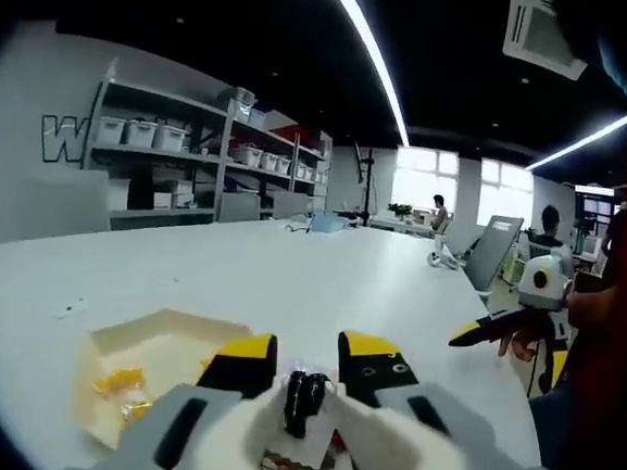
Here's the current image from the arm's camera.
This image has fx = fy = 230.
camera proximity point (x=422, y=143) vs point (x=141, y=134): point (x=141, y=134)
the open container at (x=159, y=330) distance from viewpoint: 0.21 m
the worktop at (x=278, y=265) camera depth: 0.60 m
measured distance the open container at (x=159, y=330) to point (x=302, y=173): 3.88 m
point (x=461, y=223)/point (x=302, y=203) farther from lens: point (x=461, y=223)
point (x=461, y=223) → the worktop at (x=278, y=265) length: 5.48 m
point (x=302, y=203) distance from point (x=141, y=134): 2.11 m
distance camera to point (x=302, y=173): 3.90 m
